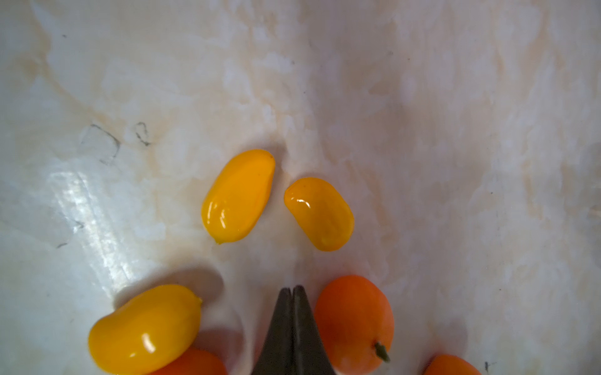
Of the two, pixel (364, 87) and pixel (108, 90), which is closest to the camera?

Pixel (108, 90).

camera to pixel (495, 185) distance pls

Approximately 16.0cm.

Measure how far pixel (364, 87) and pixel (246, 99) are from each other.

Approximately 6.5cm.

